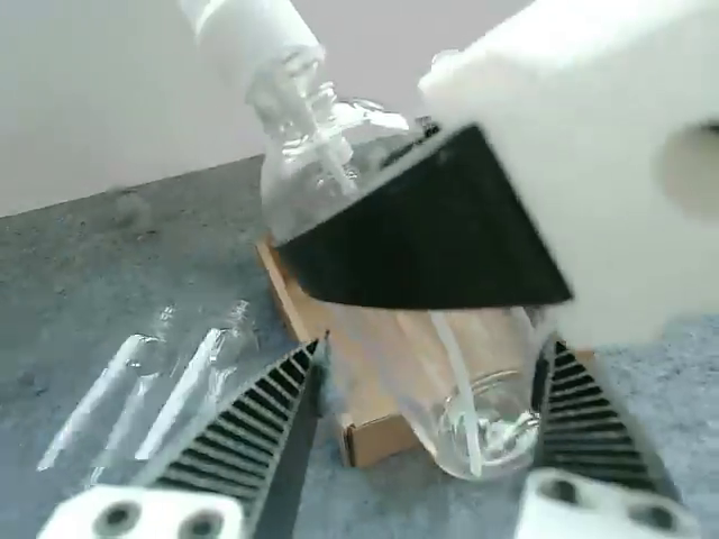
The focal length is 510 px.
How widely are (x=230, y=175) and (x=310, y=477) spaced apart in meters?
0.287

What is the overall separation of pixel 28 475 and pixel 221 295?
144mm

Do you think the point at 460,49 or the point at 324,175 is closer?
the point at 324,175

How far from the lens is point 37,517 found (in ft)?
0.810

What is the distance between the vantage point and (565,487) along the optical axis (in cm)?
7.7

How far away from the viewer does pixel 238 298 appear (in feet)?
1.125

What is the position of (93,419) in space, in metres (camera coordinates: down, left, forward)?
(0.083, 0.148, 0.284)

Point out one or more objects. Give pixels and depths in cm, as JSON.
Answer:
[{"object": "held bottle", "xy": [336, 145], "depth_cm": 10.7}]

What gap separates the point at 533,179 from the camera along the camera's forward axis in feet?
0.176

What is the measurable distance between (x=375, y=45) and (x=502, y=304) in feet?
1.435

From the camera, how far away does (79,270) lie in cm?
37.4

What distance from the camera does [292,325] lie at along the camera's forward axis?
0.273 m

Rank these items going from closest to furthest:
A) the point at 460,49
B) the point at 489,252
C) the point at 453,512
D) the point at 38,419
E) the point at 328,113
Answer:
the point at 489,252 → the point at 328,113 → the point at 453,512 → the point at 38,419 → the point at 460,49

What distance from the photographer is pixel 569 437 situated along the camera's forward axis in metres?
0.089

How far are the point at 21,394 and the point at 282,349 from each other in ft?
0.504

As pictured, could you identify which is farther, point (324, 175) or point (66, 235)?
point (66, 235)

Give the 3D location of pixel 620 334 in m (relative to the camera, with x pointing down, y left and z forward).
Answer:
(0.008, -0.031, 0.061)

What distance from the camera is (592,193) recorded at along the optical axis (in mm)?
52
